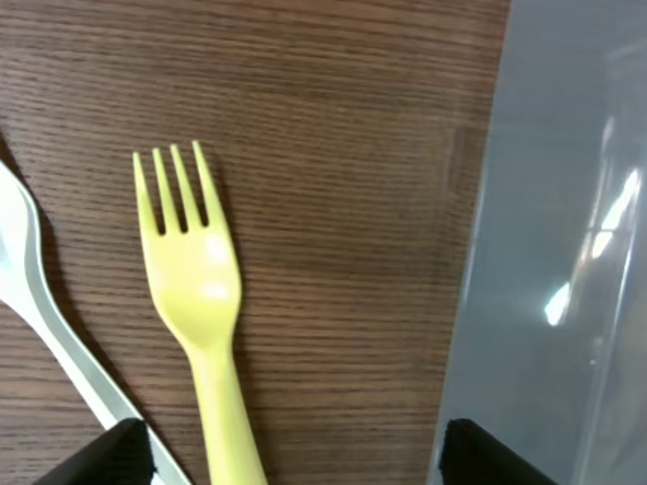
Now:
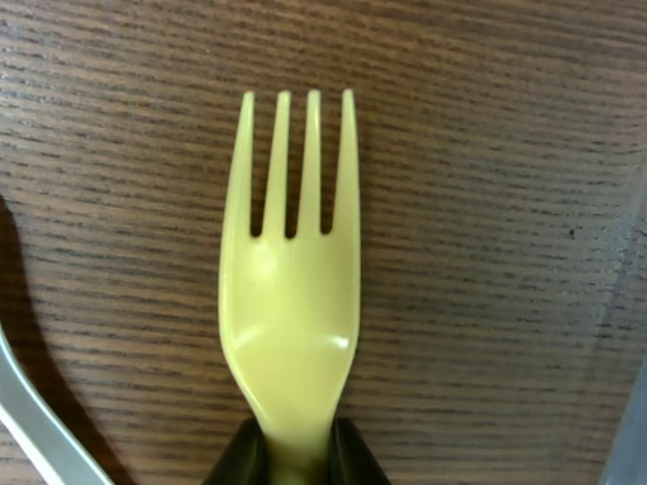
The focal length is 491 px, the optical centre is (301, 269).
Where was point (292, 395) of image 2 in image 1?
[226, 323]
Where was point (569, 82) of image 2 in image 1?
[385, 123]
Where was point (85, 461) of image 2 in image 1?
[95, 379]
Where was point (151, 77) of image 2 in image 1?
[129, 135]
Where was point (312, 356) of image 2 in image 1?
[236, 297]
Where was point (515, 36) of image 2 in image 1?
[347, 99]
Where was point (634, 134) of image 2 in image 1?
[433, 152]
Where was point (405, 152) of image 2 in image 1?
[287, 170]
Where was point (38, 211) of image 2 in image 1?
[63, 217]
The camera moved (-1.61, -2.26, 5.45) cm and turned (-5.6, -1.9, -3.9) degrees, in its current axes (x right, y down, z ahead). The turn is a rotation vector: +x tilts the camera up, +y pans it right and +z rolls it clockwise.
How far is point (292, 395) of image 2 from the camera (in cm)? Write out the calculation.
In image 1: (226, 323)
Lens distortion: small
With the camera's turn undone = (226, 323) rotated by (5.6, 1.9, 3.9) degrees = (241, 270)
Shift in y = 270 - 395 = -125 px
Pixels from centre = 270 - 269 = 1 px
Depth = (focal length · move down - pixels from centre · move ahead) / shift = (491 · (-2.26) - 1 · 5.45) / (-125) = (-1109.66 - 5.45) / (-125) = -1115.11 / (-125) = 8.9 cm
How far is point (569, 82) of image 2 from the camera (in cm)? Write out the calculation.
In image 1: (385, 123)
Lens distortion: small
With the camera's turn undone = (385, 123) rotated by (5.6, 1.9, 3.9) degrees = (417, 75)
Shift in x = 417 - 569 = -152 px
Pixels from centre = 417 - 301 = 116 px
Depth = (focal length · move right - pixels from centre · move ahead) / shift = (491 · (-1.61) - 116 · 5.45) / (-152) = (-790.51 - 632.2) / (-152) = -1422.71 / (-152) = 9.4 cm
